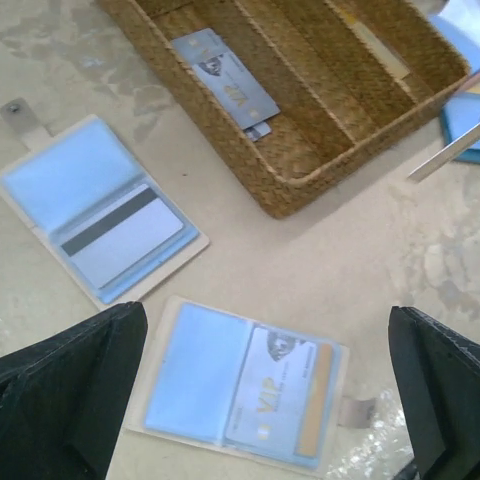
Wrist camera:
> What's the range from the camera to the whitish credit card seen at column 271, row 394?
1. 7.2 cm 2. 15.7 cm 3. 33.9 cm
3.
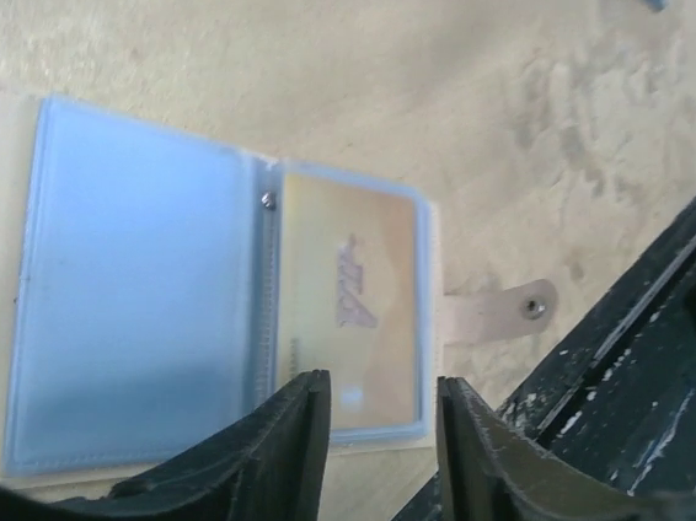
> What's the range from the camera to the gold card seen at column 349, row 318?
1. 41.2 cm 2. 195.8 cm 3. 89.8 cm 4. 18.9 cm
4.
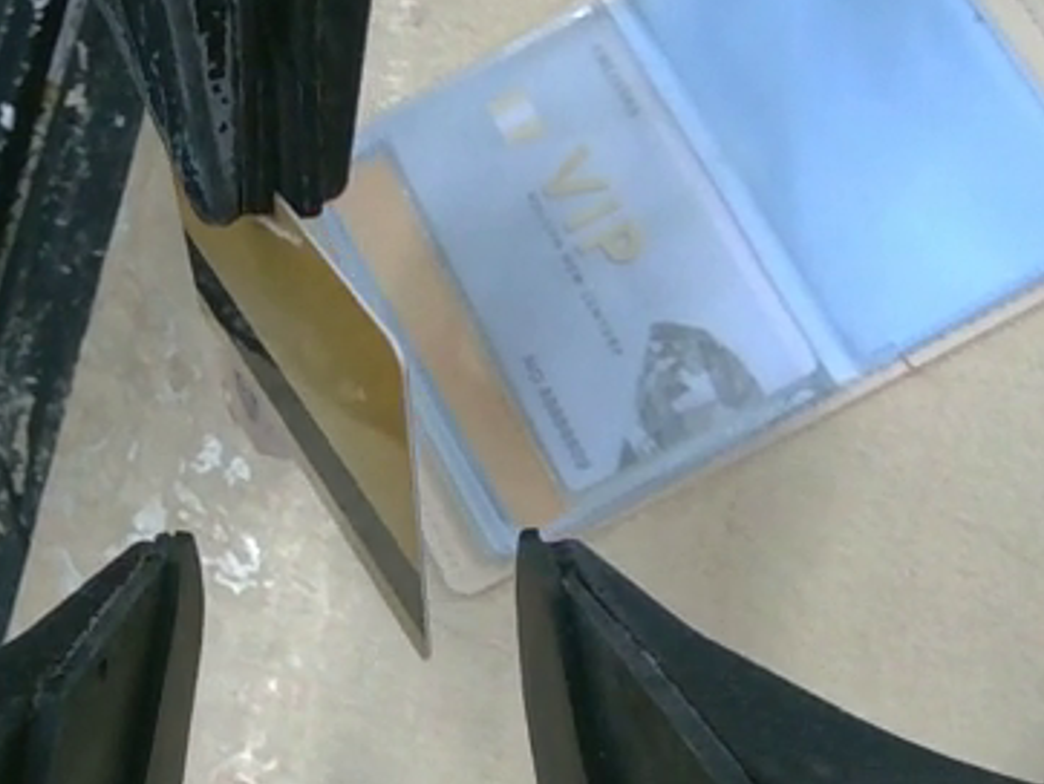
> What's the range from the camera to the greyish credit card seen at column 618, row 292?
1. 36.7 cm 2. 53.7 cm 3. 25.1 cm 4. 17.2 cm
3.
